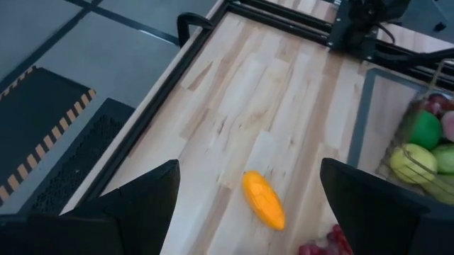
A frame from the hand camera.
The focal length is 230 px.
hand-cam up/down offset from the gripper's centerline to the orange pepper: down: 20.0 cm
the orange pepper side relative to gripper (left/right): right
fingertip approach offset of the orange pepper: 24.1 cm
